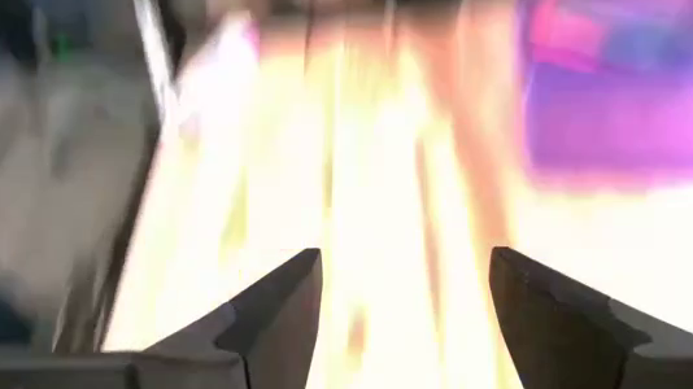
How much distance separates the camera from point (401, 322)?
14.26 inches

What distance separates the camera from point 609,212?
0.374 m

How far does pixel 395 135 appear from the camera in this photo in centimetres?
47.5

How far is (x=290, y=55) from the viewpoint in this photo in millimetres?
588

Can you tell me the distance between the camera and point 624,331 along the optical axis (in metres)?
0.061

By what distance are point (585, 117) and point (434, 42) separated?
0.708 ft

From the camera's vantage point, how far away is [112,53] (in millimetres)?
666

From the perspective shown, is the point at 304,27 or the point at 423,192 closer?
the point at 423,192

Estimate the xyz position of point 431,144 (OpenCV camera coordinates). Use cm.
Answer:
(9.4, -5.5, 45.8)

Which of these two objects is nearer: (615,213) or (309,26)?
(615,213)

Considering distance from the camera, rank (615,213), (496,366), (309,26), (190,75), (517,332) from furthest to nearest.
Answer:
(309,26) > (190,75) > (615,213) > (496,366) > (517,332)

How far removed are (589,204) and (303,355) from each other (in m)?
0.380

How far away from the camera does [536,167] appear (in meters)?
0.414

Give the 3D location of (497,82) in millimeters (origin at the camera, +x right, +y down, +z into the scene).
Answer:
(179, -133, 486)

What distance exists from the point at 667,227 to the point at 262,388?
416 millimetres

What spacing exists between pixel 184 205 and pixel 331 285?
203mm

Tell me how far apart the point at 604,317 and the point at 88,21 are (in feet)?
2.682

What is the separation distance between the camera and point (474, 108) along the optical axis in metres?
0.472

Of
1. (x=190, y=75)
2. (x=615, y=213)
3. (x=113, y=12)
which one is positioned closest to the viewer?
(x=615, y=213)

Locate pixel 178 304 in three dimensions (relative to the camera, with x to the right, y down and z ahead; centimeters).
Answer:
(-16.3, 10.6, 41.8)

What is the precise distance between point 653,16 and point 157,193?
62.5 cm

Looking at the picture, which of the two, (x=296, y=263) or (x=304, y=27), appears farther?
(x=304, y=27)

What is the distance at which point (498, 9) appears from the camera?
553 mm
